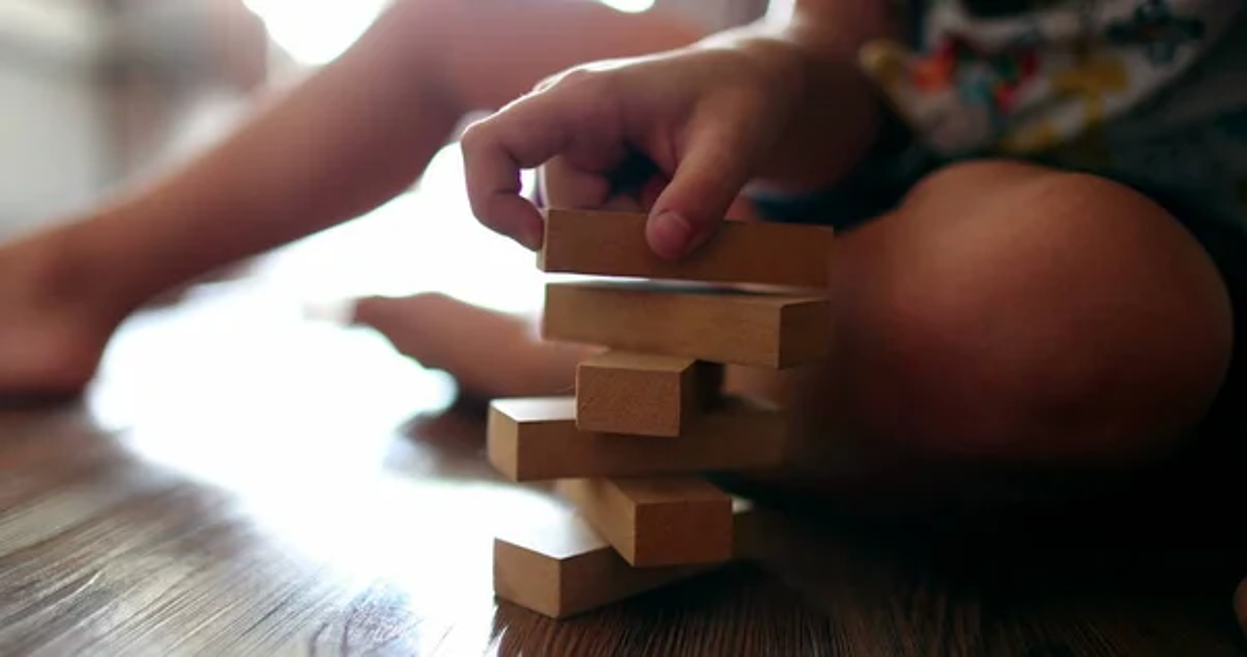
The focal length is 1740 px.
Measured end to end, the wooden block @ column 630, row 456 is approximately 0.074 meters.
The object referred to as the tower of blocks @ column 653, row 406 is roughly 0.104 meters long.
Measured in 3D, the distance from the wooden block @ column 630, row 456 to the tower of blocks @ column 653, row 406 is 0.023 meters.
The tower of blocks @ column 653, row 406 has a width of 0.065 meters.
